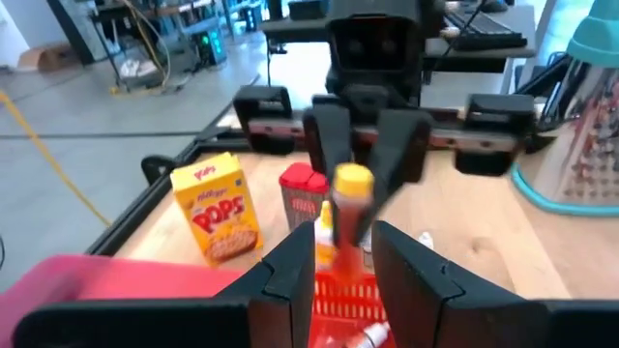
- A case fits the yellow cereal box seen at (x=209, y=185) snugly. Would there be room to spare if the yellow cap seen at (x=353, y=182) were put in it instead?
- Yes.
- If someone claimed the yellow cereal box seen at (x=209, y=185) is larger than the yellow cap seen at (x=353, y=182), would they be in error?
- No.
